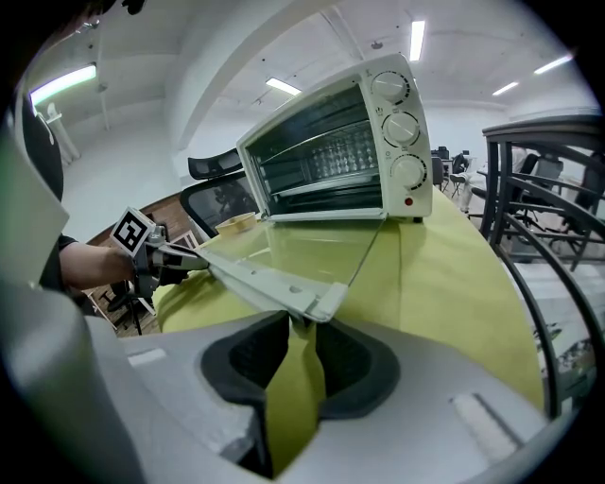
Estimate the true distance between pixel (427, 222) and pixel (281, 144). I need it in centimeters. 41.0 cm
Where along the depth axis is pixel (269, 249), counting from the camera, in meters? 0.271 m
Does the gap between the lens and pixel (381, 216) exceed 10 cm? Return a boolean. True
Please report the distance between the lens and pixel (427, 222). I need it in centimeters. 20.6 cm
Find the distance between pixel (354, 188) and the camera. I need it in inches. 11.4 in
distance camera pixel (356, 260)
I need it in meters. 0.188 m
